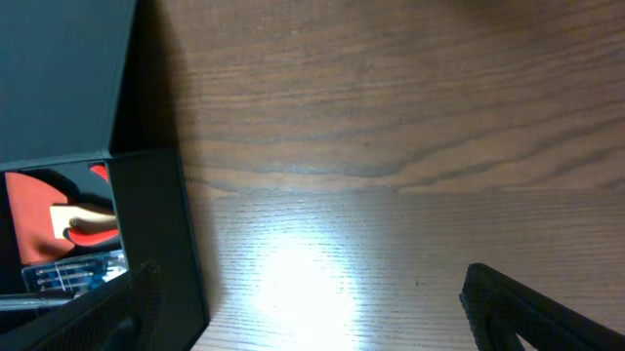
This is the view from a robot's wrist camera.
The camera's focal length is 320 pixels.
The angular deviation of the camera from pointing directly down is 14 degrees.
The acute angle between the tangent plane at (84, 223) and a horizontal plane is 4 degrees.
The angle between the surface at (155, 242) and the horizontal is 89 degrees.
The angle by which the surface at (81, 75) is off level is 25 degrees.
